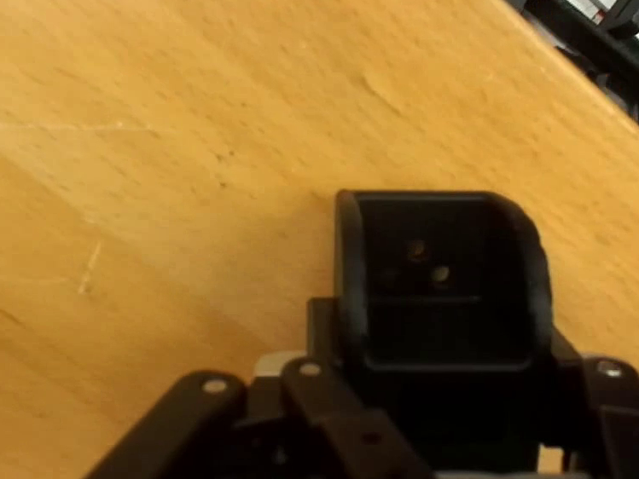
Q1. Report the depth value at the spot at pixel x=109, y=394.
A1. 18.6 centimetres.

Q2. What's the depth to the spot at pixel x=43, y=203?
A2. 17.2 centimetres.

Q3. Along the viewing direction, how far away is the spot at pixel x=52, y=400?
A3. 18.6 centimetres.

